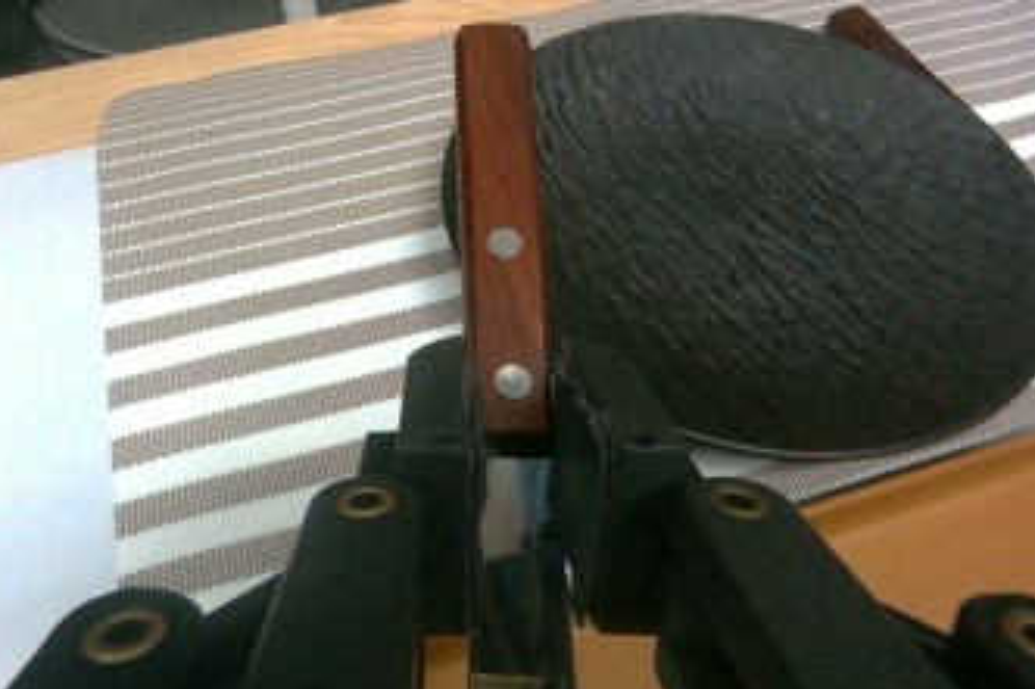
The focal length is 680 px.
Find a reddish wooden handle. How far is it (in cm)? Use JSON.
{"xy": [506, 300], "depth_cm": 9.9}
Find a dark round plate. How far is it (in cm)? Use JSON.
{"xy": [805, 247], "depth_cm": 24.0}
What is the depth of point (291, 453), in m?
0.21
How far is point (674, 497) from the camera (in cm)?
7.2
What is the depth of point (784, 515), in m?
0.07
